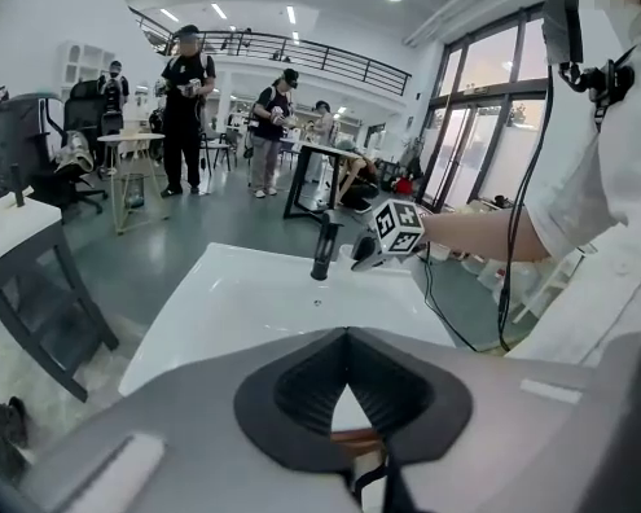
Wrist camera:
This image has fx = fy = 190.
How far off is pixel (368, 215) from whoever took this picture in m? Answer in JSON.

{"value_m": 2.6}

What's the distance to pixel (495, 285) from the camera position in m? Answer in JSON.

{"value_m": 1.3}

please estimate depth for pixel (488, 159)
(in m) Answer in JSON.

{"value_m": 2.0}

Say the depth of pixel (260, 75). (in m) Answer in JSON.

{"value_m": 3.5}

